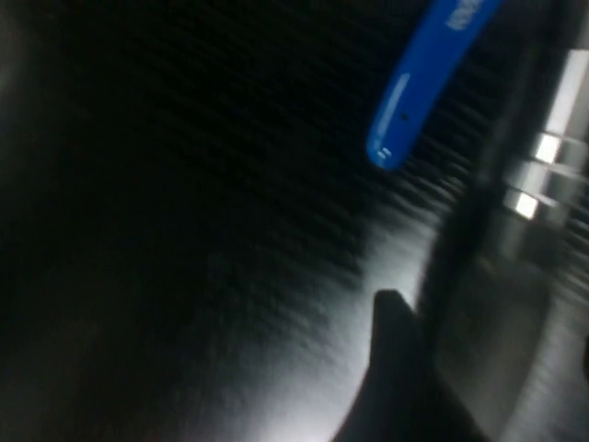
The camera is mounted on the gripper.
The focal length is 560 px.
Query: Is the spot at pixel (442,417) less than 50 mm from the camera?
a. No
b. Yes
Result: a.
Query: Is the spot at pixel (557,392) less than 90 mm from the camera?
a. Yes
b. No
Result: b.
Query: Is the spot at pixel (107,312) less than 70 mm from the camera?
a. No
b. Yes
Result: a.
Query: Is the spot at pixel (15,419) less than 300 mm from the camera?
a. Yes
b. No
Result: a.
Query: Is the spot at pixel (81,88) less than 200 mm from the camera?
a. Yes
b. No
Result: a.
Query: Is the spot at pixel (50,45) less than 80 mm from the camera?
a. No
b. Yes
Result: a.
